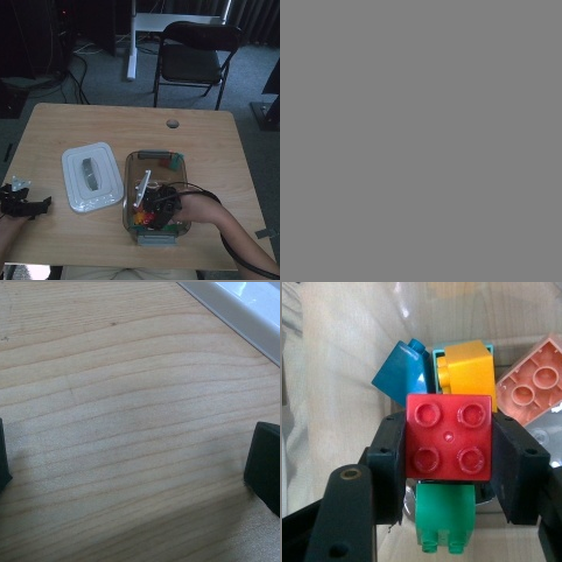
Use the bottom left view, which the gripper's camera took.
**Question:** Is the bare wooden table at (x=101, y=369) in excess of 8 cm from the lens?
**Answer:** yes

